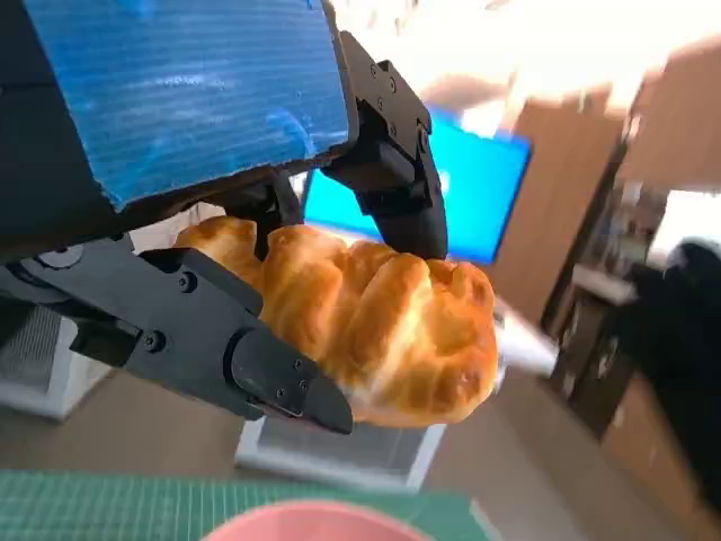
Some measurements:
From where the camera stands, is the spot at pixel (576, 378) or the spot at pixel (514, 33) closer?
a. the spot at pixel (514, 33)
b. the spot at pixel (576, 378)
b.
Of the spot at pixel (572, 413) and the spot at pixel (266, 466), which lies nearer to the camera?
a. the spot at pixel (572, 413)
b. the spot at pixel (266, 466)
b.
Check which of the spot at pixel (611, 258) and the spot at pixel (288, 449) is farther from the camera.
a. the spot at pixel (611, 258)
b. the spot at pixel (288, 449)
a.
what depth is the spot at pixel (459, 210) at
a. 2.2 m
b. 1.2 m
b.
